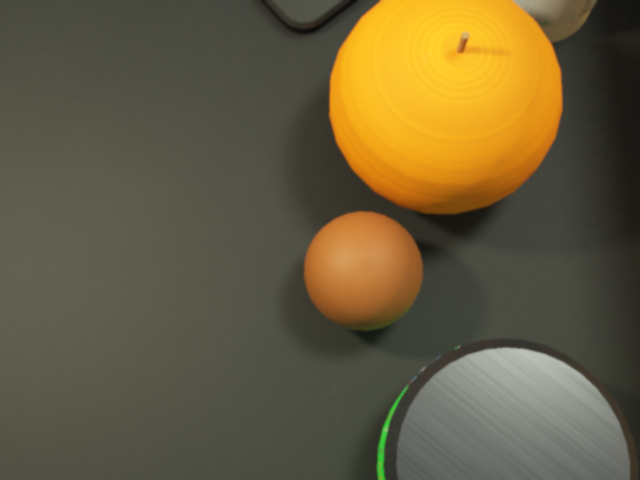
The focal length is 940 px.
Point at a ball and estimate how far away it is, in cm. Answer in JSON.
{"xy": [363, 271], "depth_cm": 31.9}
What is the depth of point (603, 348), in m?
0.355
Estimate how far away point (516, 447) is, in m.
0.310
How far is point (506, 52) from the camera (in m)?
0.306
